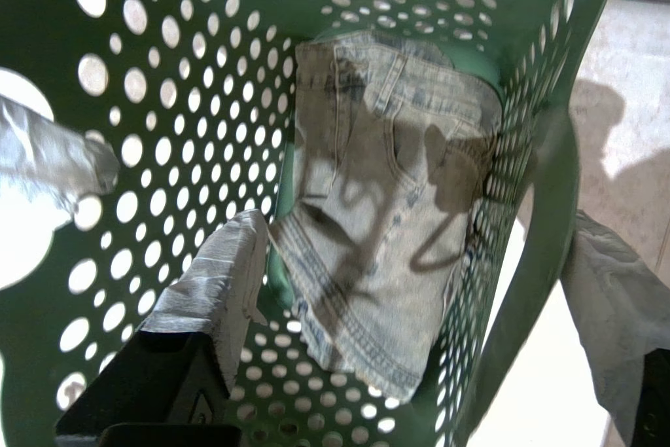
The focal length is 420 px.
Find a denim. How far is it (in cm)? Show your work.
Location: (398, 116)
Edges: (335, 369), (409, 39)
Apparent size = √((409 − 335)² + (369 − 39)²) = 338 px
Actual size ≈ 31.5 cm
Depth = focal length × actual size / apparent size = 420 × 31.5 / 338 = 39.1 cm
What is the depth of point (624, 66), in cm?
39.0
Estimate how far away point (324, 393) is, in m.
0.382
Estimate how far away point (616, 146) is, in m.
0.405
